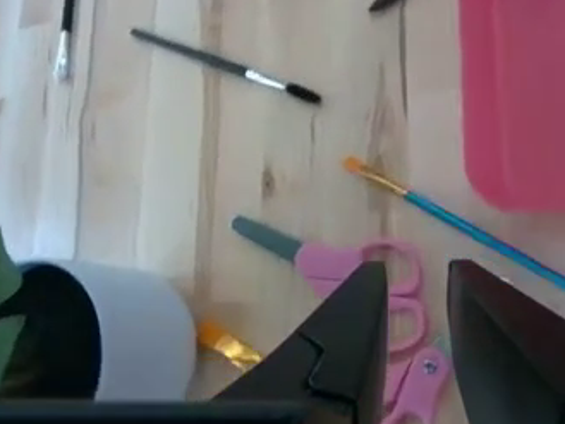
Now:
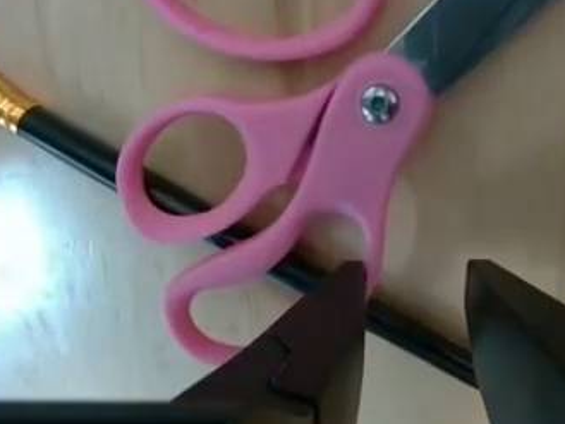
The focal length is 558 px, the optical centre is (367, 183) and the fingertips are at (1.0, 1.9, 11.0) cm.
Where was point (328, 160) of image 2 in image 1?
[410, 389]
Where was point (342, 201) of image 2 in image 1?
[415, 408]
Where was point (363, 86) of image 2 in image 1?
[423, 359]
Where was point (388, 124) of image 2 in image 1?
[433, 373]
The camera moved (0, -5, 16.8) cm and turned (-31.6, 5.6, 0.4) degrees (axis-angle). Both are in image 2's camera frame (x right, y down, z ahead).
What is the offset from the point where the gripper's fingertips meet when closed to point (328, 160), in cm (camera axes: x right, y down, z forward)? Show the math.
Match in image 1: (410, 389)
Lens distortion: small
With the camera's turn undone = (410, 389) rotated by (31.6, -5.6, -0.4) degrees = (354, 71)
Shift in y = 71 - 160 = -89 px
Pixels from centre = 71 - 183 = -112 px
Depth = (focal length · move down - pixels from centre · move ahead) / shift = (558 · (-5) - (-112) · 16.8) / (-89) = (-2790 - (-1881.6)) / (-89) = -908.4 / (-89) = 10.2 cm
Right of the camera = (x - centre x) · depth / focal length = (328 - 367) · 10.2 / 558 = -0.7 cm
Down from the camera = (y - centre y) · depth / focal length = (160 - 183) · 10.2 / 558 = -0.4 cm
Offset = (right, down, depth) - fingertips = (-0.7, -0.4, 10.2) - (1.0, 1.9, 11.0) = (-1.7, -2.3, -0.8) cm
Would closing now pinch that exact spot? no
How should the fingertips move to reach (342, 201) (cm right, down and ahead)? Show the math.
Match in image 1: (415, 408)
Lens distortion: small
With the camera's turn undone = (415, 408) rotated by (31.6, -5.6, -0.4) degrees = (358, 88)
Shift in y = 88 - 201 = -113 px
Pixels from centre = 88 - 183 = -95 px
Depth = (focal length · move down - pixels from centre · move ahead) / shift = (558 · (-5) - (-95) · 16.8) / (-113) = (-2790 - (-1596)) / (-113) = -1194 / (-113) = 10.6 cm
Right of the camera = (x - centre x) · depth / focal length = (342 - 367) · 10.6 / 558 = -0.5 cm
Down from the camera = (y - centre y) · depth / focal length = (201 - 183) · 10.6 / 558 = 0.3 cm
Offset = (right, down, depth) - fingertips = (-0.5, 0.3, 10.6) - (1.0, 1.9, 11.0) = (-1.5, -1.6, -0.4) cm
Would closing now pinch that exact spot? maybe
